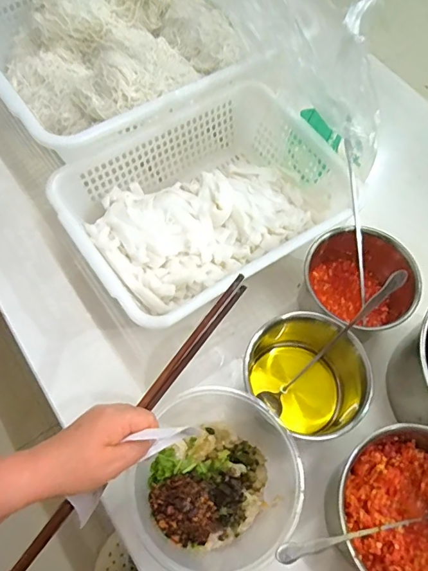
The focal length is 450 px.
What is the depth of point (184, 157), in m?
0.565
